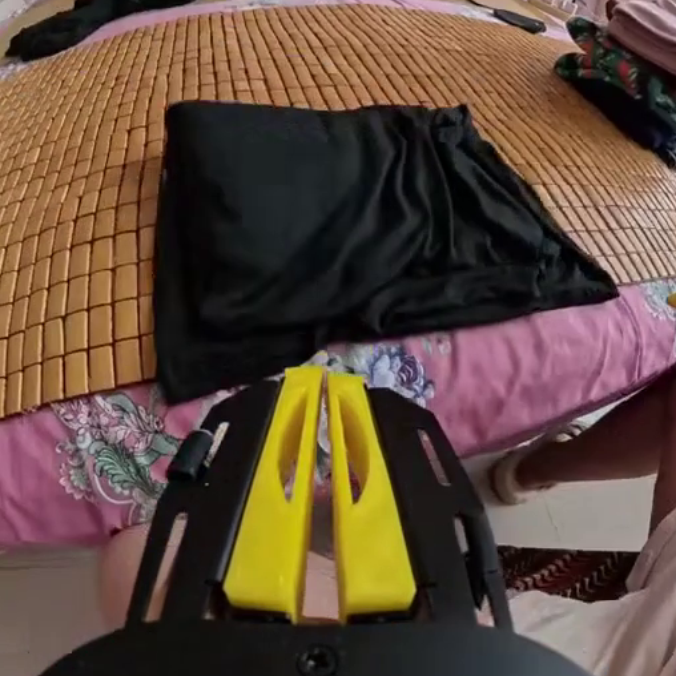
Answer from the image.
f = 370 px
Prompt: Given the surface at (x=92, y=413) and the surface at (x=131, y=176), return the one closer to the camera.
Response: the surface at (x=92, y=413)

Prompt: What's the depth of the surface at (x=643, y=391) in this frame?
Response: approx. 520 mm

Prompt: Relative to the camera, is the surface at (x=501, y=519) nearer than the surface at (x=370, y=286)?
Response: no

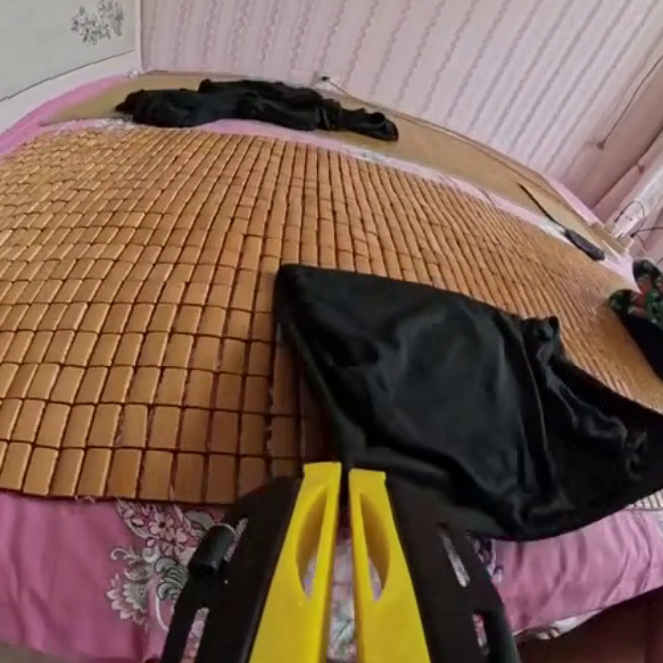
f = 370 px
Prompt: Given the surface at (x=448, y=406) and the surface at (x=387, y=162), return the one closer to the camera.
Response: the surface at (x=448, y=406)

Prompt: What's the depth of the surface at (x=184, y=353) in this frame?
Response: approx. 374 mm

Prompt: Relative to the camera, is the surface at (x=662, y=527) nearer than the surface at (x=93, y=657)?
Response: no

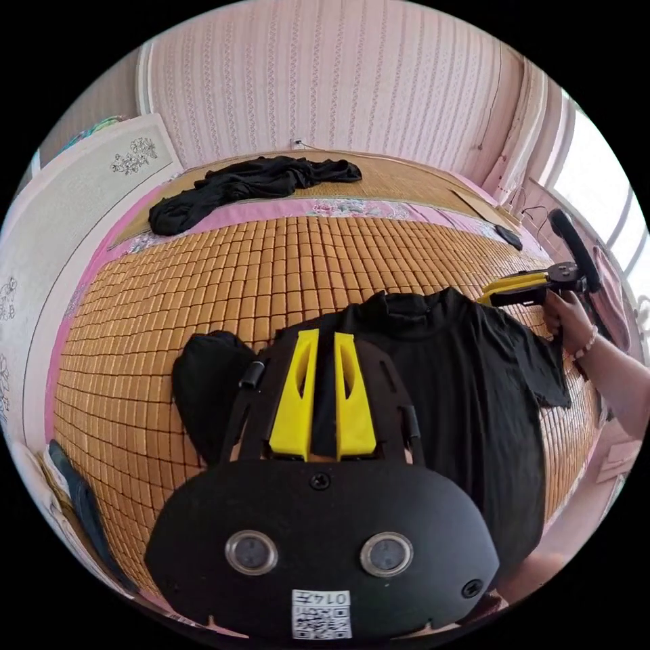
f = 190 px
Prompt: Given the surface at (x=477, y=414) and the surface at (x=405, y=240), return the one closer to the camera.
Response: the surface at (x=477, y=414)

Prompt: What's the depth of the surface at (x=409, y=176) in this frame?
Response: approx. 984 mm

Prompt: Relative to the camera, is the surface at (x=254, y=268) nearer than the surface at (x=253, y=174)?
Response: yes

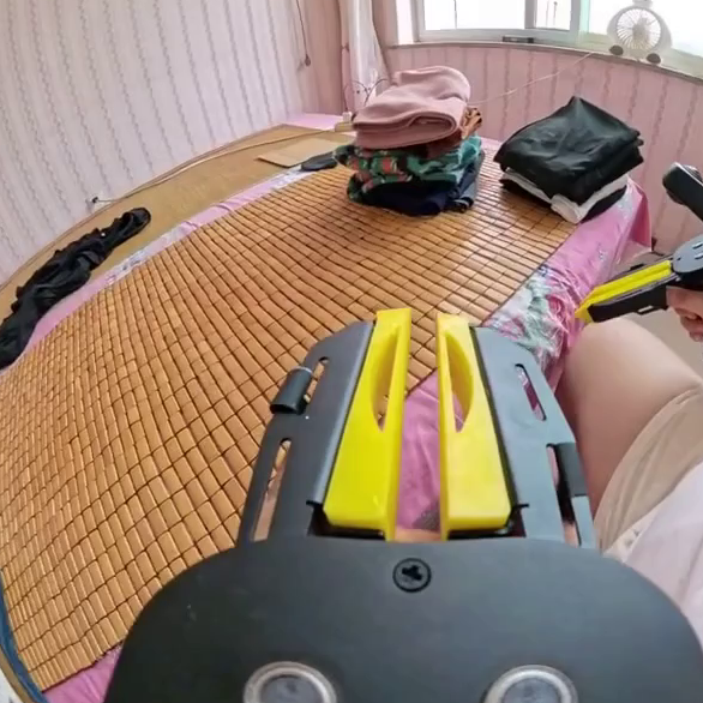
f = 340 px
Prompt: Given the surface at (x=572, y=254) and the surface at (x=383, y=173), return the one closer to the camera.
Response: the surface at (x=572, y=254)

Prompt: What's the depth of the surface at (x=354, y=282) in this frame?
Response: approx. 617 mm

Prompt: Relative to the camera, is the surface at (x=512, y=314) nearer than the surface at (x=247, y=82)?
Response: yes

